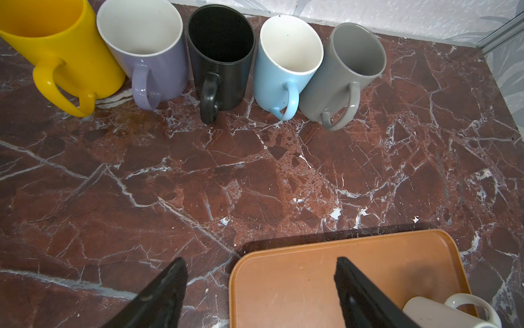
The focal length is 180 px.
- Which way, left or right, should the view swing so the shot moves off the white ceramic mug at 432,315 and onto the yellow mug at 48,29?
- left
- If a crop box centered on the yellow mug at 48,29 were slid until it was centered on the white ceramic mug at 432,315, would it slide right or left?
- right
